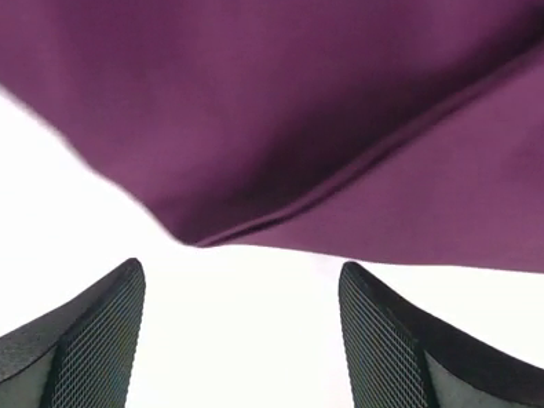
**What is the fingertip distance to the purple cloth at (393,61) in inches?**
The purple cloth at (393,61) lies roughly 3.8 inches from the fingertips.

